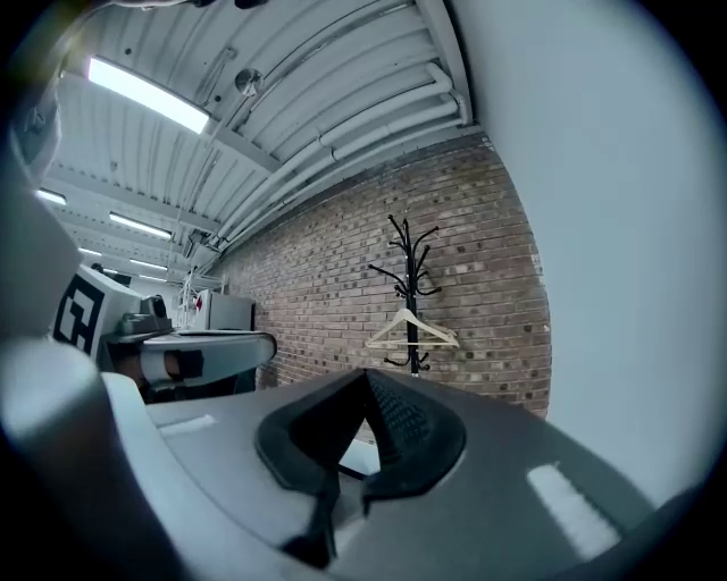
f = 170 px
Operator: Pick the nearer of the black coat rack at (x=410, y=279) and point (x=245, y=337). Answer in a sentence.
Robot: Between the black coat rack at (x=410, y=279) and point (x=245, y=337), the one closer to the camera is point (x=245, y=337).
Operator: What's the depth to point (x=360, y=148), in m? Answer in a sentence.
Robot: Point (x=360, y=148) sits 1.039 m from the camera.
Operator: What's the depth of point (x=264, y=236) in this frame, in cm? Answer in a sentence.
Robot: In this image, the depth of point (x=264, y=236) is roughly 200.0 cm.
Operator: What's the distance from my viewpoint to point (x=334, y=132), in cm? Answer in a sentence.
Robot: The camera sees point (x=334, y=132) at a depth of 91.5 cm.
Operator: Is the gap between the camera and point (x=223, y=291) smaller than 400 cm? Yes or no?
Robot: Yes
